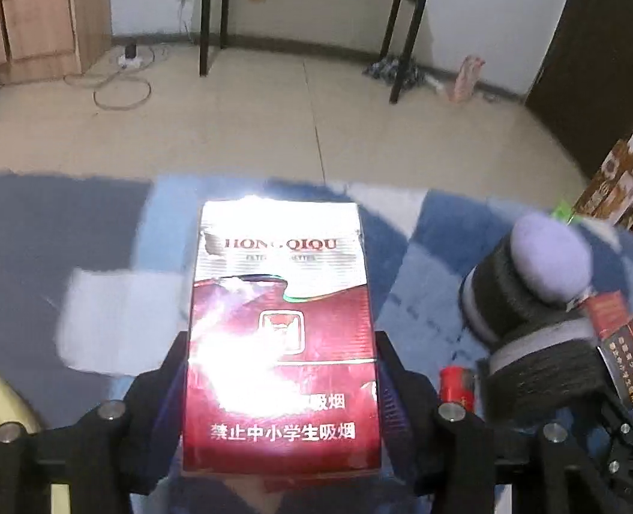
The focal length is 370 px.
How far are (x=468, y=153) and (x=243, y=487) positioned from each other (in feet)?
5.136

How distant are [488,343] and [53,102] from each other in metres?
1.629

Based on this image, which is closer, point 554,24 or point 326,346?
point 326,346

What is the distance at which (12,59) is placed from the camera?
1064 mm

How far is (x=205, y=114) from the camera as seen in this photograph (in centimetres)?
123.1

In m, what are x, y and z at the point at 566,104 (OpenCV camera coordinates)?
(1.527, -0.879, 1.686)

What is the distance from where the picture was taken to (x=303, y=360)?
100mm

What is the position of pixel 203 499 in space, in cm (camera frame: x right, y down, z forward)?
(-5.4, 12.6, 15.3)

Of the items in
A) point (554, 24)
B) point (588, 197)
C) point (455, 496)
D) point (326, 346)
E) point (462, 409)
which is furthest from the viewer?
point (554, 24)

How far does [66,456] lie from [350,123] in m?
1.451

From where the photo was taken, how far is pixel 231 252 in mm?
115

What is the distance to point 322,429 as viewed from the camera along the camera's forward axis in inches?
3.63

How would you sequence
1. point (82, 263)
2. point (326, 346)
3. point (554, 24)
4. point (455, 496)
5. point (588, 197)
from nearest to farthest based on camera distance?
point (455, 496), point (326, 346), point (82, 263), point (588, 197), point (554, 24)

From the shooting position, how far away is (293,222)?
0.122 m

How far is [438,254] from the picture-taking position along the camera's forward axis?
27.3 centimetres

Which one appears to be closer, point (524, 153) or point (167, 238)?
point (167, 238)

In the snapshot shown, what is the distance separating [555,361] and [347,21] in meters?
1.974

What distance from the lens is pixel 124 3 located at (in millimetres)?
1370

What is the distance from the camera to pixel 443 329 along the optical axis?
0.236 metres

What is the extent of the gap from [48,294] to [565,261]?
1.088ft

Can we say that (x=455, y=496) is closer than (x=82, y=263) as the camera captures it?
Yes

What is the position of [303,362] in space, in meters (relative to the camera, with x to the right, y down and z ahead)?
(-0.003, 0.029, 0.100)
